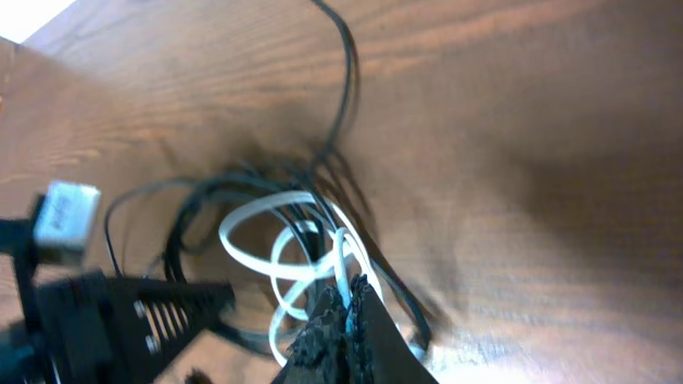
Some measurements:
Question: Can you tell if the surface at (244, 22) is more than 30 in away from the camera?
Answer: no

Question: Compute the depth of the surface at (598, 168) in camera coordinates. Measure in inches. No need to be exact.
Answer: 7 in

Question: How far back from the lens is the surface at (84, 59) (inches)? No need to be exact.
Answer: 22 in

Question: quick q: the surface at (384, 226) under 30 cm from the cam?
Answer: yes

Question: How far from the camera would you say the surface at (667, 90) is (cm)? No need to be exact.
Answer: 17 cm

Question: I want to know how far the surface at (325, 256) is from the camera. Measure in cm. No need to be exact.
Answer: 24 cm

